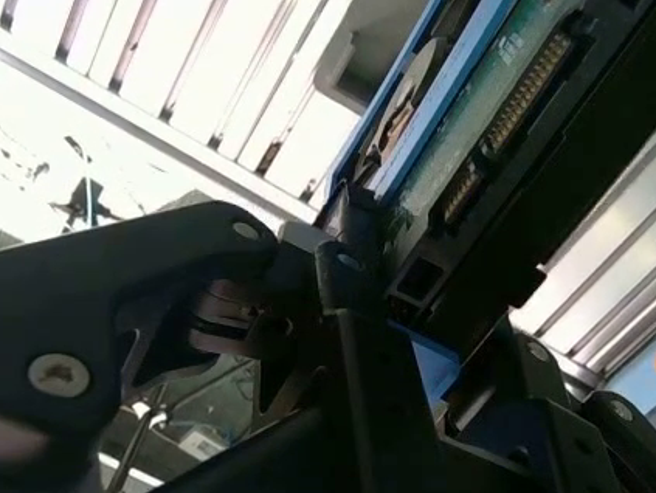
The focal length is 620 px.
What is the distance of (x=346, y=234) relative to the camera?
0.449 ft

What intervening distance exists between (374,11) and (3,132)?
48.48 inches

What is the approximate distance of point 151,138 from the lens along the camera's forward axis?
1.586 ft

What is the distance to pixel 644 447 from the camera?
10.6 cm

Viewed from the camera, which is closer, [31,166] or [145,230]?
[145,230]

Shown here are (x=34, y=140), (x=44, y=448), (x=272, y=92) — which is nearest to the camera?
(x=44, y=448)

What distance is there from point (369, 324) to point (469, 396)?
43 mm

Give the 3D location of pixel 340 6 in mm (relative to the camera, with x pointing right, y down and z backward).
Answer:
(9, -161, -426)

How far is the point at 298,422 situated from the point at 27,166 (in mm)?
1517

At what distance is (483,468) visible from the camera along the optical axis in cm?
8.5

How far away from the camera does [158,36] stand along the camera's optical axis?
44.7 centimetres

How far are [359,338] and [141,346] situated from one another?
0.033 metres

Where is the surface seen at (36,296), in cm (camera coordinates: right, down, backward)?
(-3.6, 0.6, -7.8)

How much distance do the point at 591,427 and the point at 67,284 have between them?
0.270 feet

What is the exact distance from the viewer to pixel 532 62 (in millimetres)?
102

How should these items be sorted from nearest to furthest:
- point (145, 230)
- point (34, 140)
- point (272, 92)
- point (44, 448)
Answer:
point (44, 448) → point (145, 230) → point (272, 92) → point (34, 140)

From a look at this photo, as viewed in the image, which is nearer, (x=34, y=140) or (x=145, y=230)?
(x=145, y=230)

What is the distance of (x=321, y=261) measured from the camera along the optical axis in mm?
115

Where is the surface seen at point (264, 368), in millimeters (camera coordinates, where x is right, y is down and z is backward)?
(-11, 22, -110)

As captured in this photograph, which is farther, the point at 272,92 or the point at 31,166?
the point at 31,166

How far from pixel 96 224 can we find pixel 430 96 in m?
1.442

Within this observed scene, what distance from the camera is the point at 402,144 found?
0.518 feet

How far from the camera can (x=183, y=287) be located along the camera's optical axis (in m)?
0.096
